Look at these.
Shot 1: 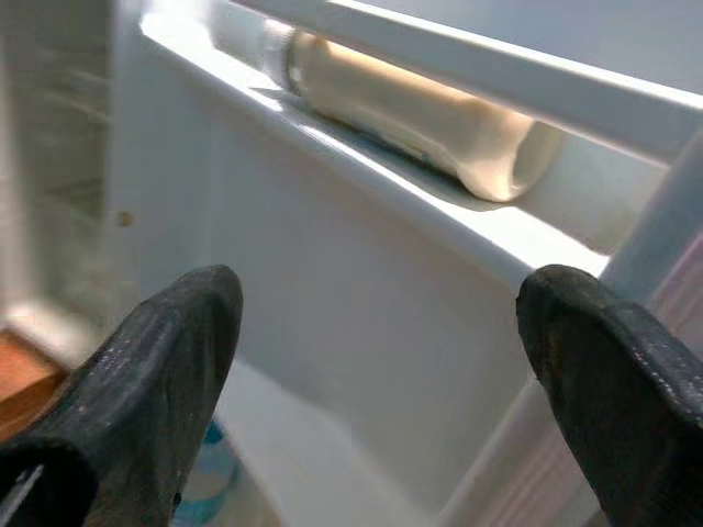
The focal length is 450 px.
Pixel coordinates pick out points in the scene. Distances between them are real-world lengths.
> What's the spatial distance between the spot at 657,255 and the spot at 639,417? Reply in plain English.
As the crow flies, the spot at 657,255 to the spot at 639,417 is 0.05 metres.
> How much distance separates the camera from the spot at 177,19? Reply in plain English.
The z-distance from the camera to the spot at 177,19 is 0.27 metres.
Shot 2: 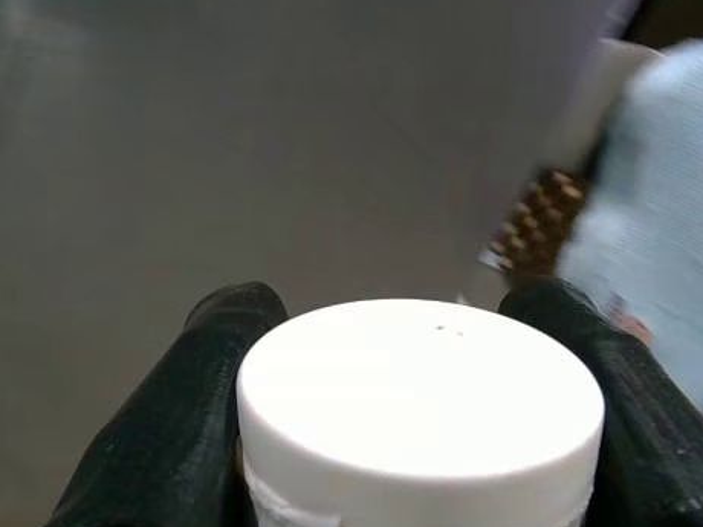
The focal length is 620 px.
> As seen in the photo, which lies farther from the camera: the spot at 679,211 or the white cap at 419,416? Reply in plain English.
For the spot at 679,211 versus the white cap at 419,416, the deeper object is the spot at 679,211.
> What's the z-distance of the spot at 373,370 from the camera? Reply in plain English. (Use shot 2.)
The estimated depth of the spot at 373,370 from the camera is 0.07 metres.
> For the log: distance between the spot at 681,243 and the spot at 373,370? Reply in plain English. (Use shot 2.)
Between the spot at 681,243 and the spot at 373,370, the distance is 0.75 metres.
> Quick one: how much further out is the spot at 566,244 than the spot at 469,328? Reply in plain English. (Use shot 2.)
Taking the spot at 469,328 as the reference, the spot at 566,244 is farther away by 0.66 metres.
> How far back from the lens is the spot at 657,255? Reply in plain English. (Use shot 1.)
Relative to the camera, the spot at 657,255 sits at a depth of 0.09 metres.
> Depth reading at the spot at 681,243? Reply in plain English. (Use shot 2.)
Looking through the camera, the spot at 681,243 is about 0.71 metres away.
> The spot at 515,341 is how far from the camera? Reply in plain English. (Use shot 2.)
From where the picture was taken, the spot at 515,341 is about 0.07 metres away.
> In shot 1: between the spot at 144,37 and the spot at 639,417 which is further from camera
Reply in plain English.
Of the spot at 144,37 and the spot at 639,417, the one sitting further away is the spot at 144,37.
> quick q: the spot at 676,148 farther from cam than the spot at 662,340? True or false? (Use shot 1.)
true
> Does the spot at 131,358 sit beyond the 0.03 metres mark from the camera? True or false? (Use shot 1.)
true
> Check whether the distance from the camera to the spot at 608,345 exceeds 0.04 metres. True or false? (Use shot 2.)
true
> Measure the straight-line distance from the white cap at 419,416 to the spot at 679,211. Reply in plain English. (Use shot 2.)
Going straight from the white cap at 419,416 to the spot at 679,211 covers 0.76 metres.
